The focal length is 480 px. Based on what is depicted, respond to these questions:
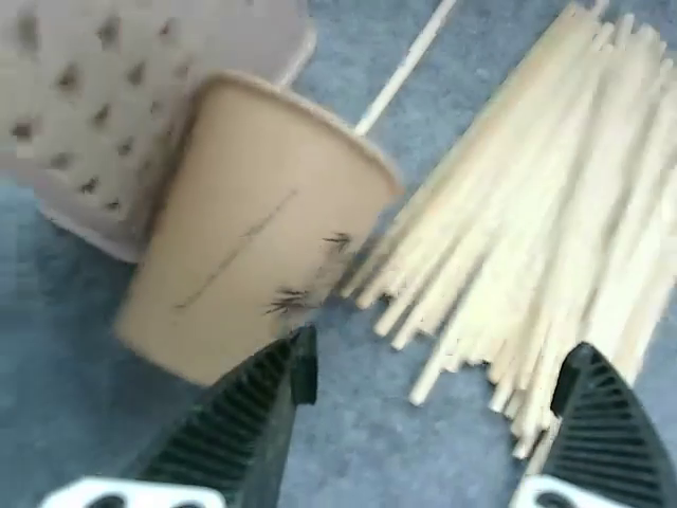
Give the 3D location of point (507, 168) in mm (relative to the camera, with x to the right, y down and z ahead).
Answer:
(73, -40, 223)

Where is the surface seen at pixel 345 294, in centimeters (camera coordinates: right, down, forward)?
(-0.2, 1.7, 20.0)

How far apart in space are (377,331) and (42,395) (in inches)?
5.09

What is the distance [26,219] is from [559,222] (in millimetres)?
230

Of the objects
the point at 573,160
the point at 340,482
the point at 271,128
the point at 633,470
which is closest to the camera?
the point at 633,470

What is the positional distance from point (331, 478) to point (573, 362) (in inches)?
4.24

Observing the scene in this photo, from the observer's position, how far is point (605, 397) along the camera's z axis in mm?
96

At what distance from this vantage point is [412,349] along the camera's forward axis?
0.635 feet

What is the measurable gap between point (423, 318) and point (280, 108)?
10.1 cm

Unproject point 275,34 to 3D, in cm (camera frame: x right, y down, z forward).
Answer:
(-3.0, -9.0, 19.5)

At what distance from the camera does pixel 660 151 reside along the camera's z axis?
233 millimetres

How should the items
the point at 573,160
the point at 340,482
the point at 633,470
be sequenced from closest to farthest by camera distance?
the point at 633,470
the point at 340,482
the point at 573,160

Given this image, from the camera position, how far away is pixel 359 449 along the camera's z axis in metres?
0.181

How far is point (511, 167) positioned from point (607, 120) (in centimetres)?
5.9

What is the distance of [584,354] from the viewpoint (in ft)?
0.363

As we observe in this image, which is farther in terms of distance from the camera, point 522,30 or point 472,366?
point 522,30

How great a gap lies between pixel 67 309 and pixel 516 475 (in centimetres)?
18.7

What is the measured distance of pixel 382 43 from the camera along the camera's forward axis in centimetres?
24.1

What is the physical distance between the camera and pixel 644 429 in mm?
87

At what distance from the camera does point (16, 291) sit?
190 millimetres

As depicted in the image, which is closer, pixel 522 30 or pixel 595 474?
pixel 595 474

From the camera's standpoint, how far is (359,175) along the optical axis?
14.4 centimetres

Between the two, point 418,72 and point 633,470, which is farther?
point 418,72
